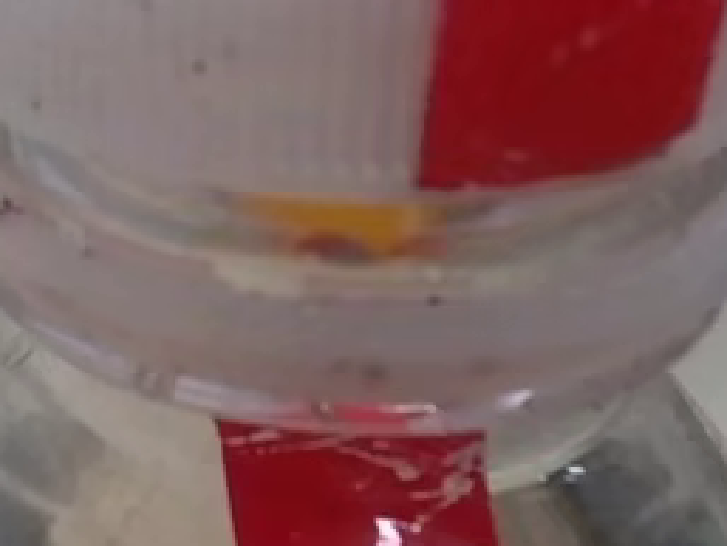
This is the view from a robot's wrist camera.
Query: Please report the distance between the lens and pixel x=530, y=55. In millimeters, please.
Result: The camera is separated from pixel x=530, y=55 by 63 mm.
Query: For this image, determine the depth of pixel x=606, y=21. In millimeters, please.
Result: Pixel x=606, y=21 lies at roughly 64 mm from the camera.
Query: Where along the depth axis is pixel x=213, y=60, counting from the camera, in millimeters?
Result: Judging by eye, pixel x=213, y=60 is 61 mm from the camera.
